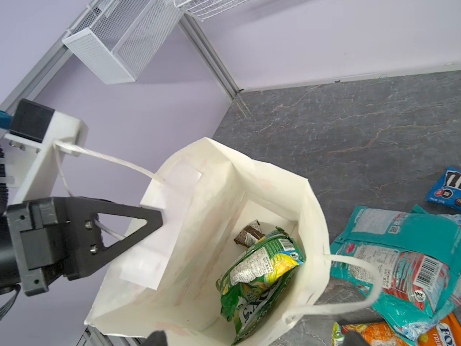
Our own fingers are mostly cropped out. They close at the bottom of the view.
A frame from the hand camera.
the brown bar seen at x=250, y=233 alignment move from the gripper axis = left: 0.1 cm; down: 16.3 cm
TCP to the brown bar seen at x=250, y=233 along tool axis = 32.3 cm
